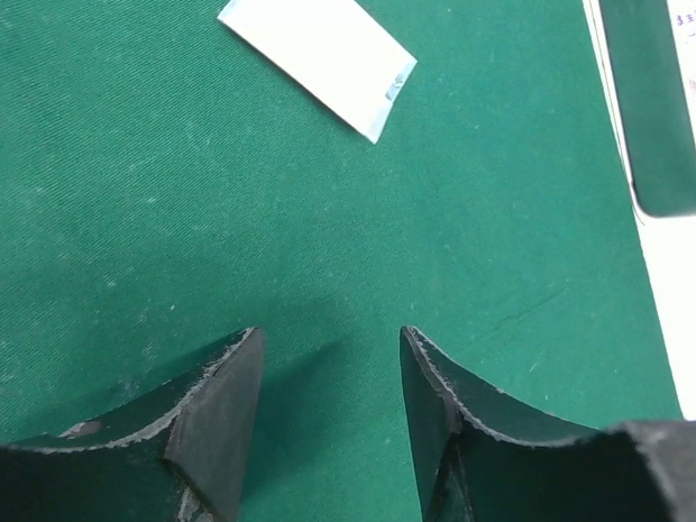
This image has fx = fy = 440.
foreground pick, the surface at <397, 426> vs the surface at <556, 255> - the surface at <397, 426>
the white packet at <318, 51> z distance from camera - 17.2 cm
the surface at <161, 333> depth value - 13.7 cm
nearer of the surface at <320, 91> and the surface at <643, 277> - the surface at <320, 91>
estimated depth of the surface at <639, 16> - 26.3 cm
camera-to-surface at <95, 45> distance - 13.5 cm
